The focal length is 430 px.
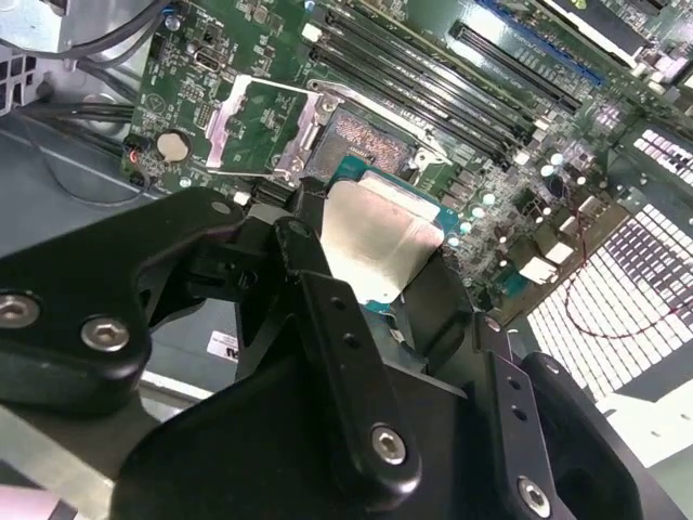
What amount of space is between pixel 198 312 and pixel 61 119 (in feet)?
0.568

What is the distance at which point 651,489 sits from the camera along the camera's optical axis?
0.083m

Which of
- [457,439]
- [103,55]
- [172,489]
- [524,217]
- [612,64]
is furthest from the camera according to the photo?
[524,217]

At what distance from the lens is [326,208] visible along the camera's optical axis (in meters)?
0.139

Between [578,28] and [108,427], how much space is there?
0.218 meters

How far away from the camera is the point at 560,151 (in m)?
0.284

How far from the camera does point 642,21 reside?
0.783ft

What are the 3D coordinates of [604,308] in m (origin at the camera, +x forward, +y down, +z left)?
(0.262, 0.031, -0.160)

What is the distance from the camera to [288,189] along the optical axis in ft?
0.994

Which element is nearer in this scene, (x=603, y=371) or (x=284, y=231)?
(x=284, y=231)

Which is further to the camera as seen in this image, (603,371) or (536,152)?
(536,152)

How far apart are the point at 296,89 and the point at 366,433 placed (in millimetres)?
240

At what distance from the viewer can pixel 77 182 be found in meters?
0.278

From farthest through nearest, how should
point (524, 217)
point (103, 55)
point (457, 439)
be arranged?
point (524, 217)
point (103, 55)
point (457, 439)

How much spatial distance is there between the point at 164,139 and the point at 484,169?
0.215 metres

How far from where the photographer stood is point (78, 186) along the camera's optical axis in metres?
0.276

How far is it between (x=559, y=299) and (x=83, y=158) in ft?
1.132

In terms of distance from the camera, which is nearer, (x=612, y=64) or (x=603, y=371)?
(x=612, y=64)

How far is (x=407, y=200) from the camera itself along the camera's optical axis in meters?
0.139

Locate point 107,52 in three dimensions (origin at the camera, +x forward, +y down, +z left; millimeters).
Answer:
(268, -129, 149)

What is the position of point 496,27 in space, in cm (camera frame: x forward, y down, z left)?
(24.2, -13.1, -8.7)

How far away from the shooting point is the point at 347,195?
0.136 metres

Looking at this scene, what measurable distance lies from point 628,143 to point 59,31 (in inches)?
12.42
